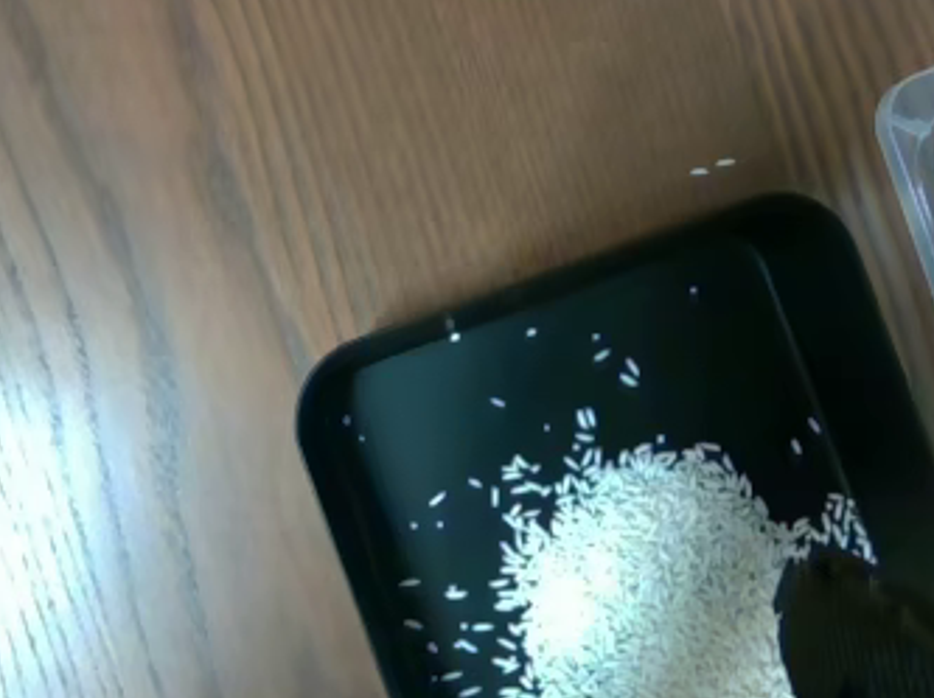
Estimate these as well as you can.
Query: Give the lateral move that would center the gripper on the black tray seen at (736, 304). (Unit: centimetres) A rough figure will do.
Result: right 13
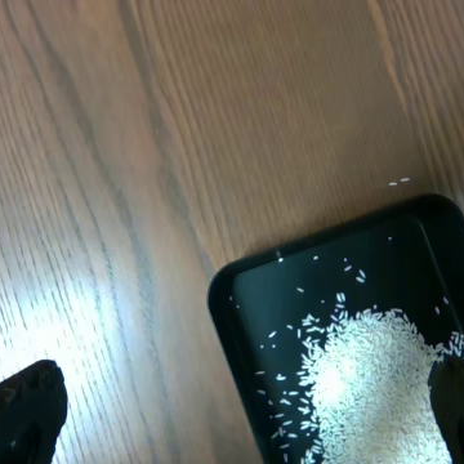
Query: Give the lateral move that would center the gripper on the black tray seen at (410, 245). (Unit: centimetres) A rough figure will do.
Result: right 13
